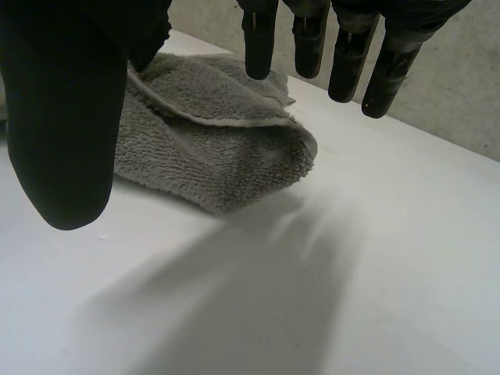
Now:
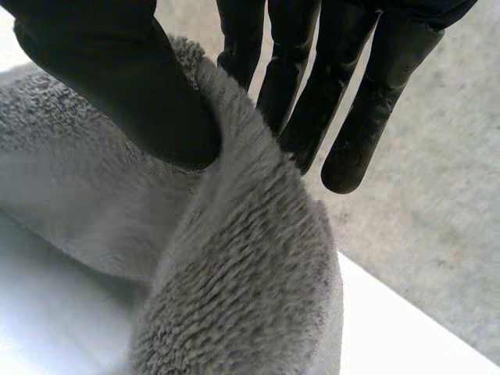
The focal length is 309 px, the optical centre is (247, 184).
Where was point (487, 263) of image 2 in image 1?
out of view
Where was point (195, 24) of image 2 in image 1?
out of view
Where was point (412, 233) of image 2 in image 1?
[489, 77]
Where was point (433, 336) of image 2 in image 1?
out of view
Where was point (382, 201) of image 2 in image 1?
[448, 49]
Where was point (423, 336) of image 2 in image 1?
out of view
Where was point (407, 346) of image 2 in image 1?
[494, 189]
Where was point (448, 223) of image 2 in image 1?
out of view
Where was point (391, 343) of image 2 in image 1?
[475, 188]
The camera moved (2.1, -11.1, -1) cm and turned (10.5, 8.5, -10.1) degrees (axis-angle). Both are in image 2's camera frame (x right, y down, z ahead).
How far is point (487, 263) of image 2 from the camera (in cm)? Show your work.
Match in image 1: out of view, so can't triangulate
Depth by eye ≈ 57.2 cm
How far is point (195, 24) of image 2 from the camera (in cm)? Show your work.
Match in image 1: out of view, so can't triangulate
Depth by eye ≈ 79.0 cm
